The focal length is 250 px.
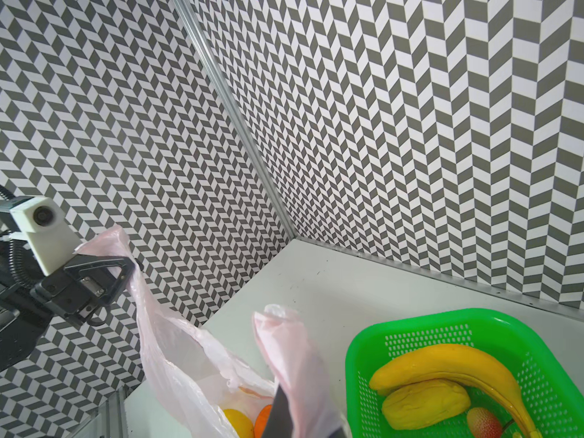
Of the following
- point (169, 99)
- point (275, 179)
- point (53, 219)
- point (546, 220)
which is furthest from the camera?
point (275, 179)

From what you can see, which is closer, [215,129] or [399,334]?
[399,334]

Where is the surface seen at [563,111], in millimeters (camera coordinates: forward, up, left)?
(293, 123, -325)

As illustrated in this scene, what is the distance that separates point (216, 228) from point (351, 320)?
52.7 centimetres

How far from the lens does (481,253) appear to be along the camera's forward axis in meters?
0.464

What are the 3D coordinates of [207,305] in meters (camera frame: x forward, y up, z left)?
(0.854, -0.292, 0.296)

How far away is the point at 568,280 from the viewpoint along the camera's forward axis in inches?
14.95

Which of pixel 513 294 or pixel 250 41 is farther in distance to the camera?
pixel 250 41

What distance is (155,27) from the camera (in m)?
0.707

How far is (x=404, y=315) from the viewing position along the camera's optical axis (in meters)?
0.528

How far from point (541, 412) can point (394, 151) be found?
415mm

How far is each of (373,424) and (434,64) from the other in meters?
0.509

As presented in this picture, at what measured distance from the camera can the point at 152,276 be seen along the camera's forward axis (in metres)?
0.744

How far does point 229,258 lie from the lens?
0.893 metres

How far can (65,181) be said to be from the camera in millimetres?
616

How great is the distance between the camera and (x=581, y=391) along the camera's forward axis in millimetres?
314

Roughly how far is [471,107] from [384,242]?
36.7 cm

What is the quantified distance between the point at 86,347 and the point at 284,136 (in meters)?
0.786

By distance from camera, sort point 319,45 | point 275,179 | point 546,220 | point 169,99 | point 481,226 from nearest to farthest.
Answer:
point 546,220 → point 481,226 → point 319,45 → point 169,99 → point 275,179

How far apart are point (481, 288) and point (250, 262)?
0.713m

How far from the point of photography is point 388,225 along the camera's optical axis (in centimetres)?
60.7

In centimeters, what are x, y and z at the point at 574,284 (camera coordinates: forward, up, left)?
(37.6, -9.7, -45.1)

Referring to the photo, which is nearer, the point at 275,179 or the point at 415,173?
the point at 415,173
